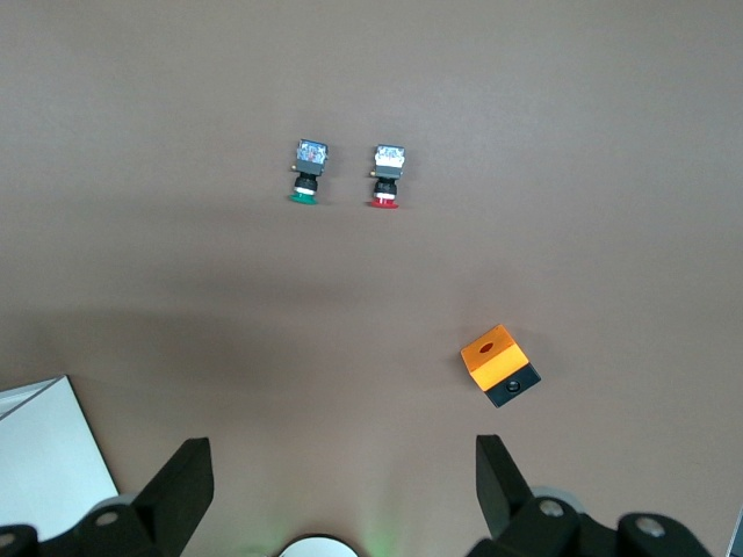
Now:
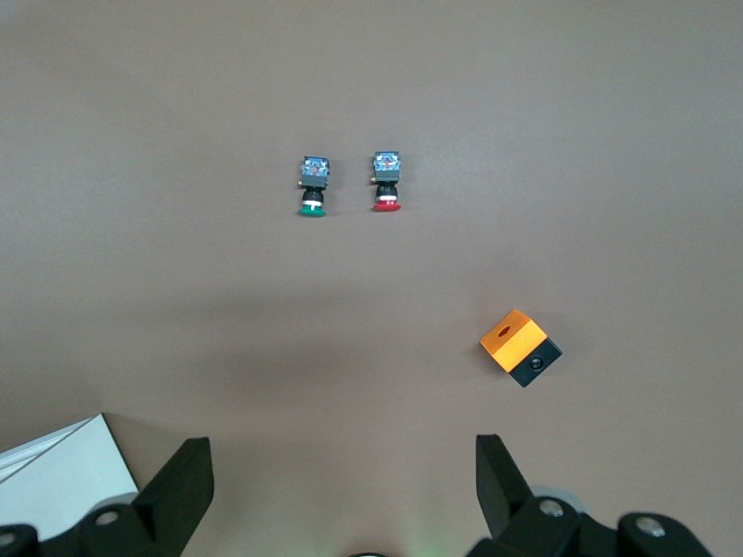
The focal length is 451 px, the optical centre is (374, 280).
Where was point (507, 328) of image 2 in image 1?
[490, 346]
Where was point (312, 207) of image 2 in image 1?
[304, 195]
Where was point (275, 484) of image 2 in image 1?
[238, 462]
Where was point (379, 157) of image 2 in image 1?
[382, 150]
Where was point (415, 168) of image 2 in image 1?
[418, 166]
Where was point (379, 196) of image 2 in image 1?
[376, 192]
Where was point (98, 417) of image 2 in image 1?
[63, 379]
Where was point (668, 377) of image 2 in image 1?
[640, 409]
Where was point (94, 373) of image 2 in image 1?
[61, 334]
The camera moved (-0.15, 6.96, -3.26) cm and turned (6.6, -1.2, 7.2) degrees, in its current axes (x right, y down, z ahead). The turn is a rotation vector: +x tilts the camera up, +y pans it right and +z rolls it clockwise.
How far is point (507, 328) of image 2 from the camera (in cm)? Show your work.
Same point in image 1: (490, 346)
Lens distortion: small
Corrected for the turn = (490, 346) rotated by (-6.6, 1.2, -7.2) degrees = (514, 384)
Parallax in y = 384 - 328 = 56 px
Pixels from centre = 384 - 280 = 104 px
Depth = (focal length * move down - pixels from centre * move ahead) / parallax = (451 * 6.96 - 104 * (-3.26)) / 56 = (3138.96 - (-339.04)) / 56 = 3478 / 56 = 62.1 cm
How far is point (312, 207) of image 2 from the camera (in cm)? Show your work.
Same point in image 1: (304, 195)
Lens distortion: small
Corrected for the turn = (304, 195) rotated by (-6.6, 1.2, -7.2) degrees = (308, 257)
Parallax in y = 257 - 207 = 50 px
Pixels from centre = 257 - 280 = -23 px
Depth = (focal length * move down - pixels from centre * move ahead) / parallax = (451 * 6.96 - (-23) * (-3.26)) / 50 = (3138.96 - 74.98) / 50 = 3063.98 / 50 = 61.3 cm
